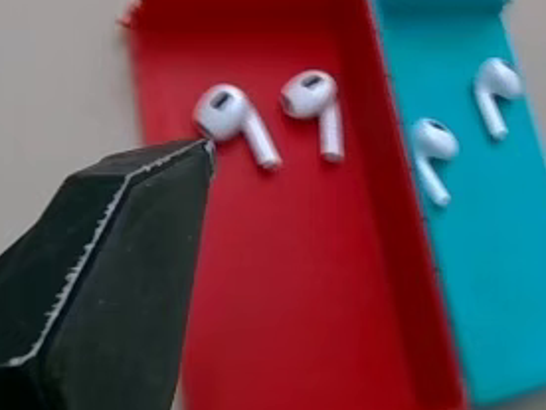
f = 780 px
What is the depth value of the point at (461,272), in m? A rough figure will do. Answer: 0.27 meters
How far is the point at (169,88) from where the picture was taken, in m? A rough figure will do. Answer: 0.25 meters
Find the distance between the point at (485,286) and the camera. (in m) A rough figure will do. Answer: 0.27 meters
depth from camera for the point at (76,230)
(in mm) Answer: 73 millimeters
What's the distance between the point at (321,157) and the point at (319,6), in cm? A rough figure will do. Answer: 5 centimeters
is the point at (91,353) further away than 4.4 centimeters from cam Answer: yes
